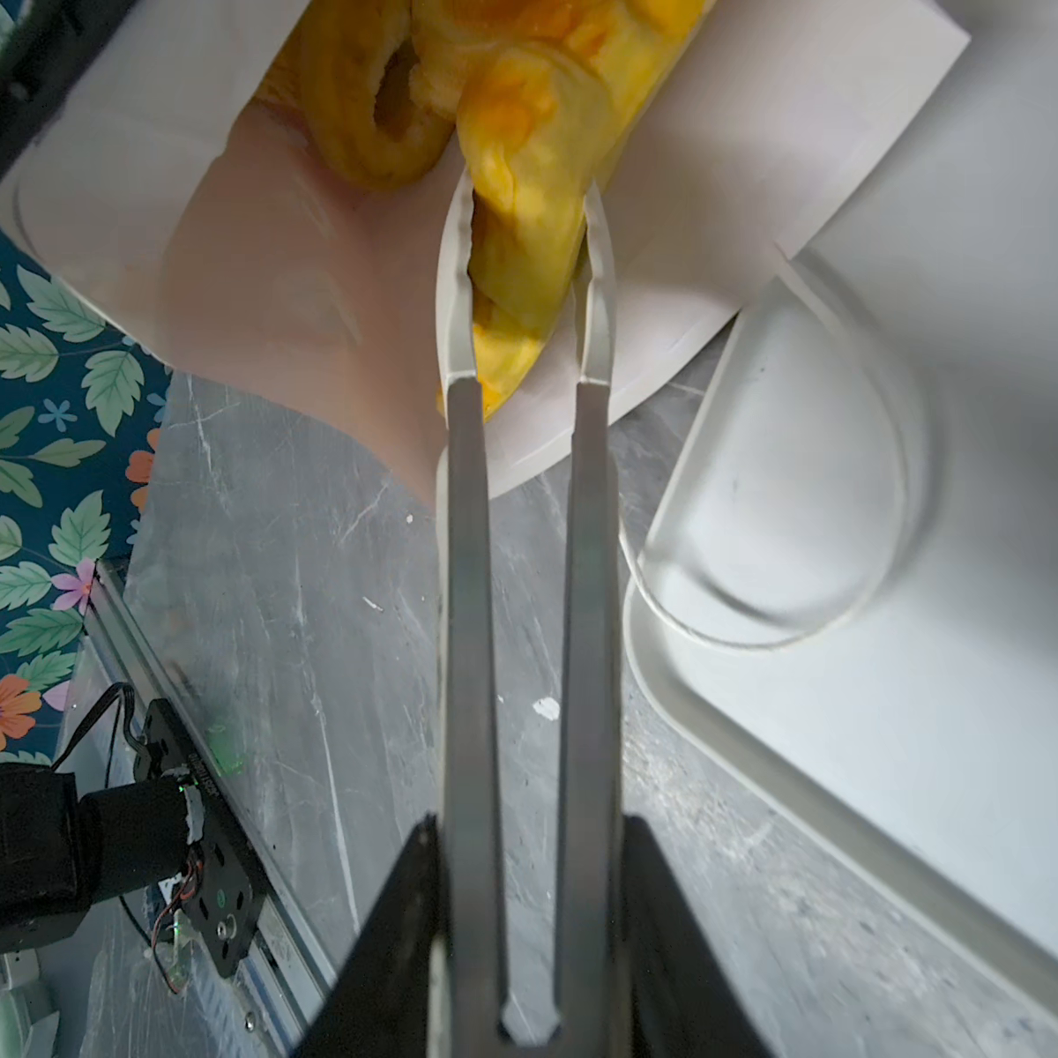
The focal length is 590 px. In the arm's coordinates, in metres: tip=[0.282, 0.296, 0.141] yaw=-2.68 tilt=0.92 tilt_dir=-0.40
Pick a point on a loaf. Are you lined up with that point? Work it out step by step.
Loaf: at (532, 230)
Going straight down, the gripper lands at: (772, 740)
Offset right in the picture ≈ -0.019 m
Offset up in the picture ≈ 0.126 m
Picture right, in the arm's axes = (cos(yaw), sin(yaw)) = (cos(-2.68), sin(-2.68)) = (-0.895, -0.445)
Picture up, in the arm's axes = (-sin(yaw), cos(yaw)) = (0.445, -0.895)
Move = offset right · picture right + offset up · picture up = -0.019 · (-0.895, -0.445) + 0.126 · (0.445, -0.895) = (0.073, -0.104) m
New position = tip + move = (0.282, 0.296) + (0.073, -0.104) = (0.355, 0.192) m
Length of the move = √(0.073² + (-0.104)²) = 0.127 m
Lined up (within 0.02 m)? 0.127 ≥ 0.02, so no
